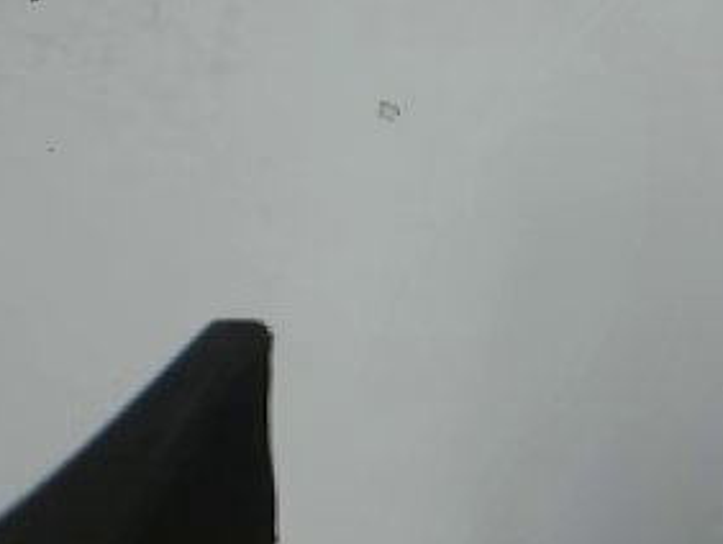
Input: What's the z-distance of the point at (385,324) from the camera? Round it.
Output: Its depth is about 0.38 meters.
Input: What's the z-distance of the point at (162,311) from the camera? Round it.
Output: Its depth is about 0.39 meters.
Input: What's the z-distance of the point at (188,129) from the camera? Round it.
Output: Its depth is about 0.42 meters.
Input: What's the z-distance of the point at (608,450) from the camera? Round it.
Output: Its depth is about 0.36 meters.
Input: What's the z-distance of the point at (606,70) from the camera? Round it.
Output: Its depth is about 0.42 meters.
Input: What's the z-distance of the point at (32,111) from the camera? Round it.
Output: Its depth is about 0.43 meters.
